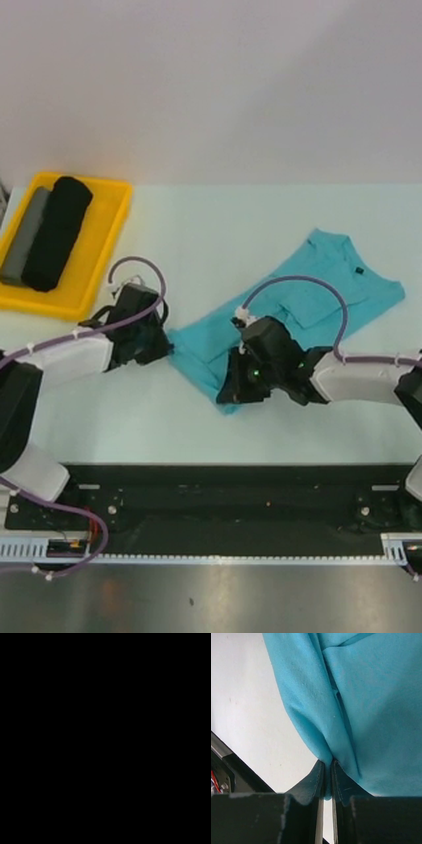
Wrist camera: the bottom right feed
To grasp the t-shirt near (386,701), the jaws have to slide right.
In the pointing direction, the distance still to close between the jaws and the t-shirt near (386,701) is 0.017 meters.
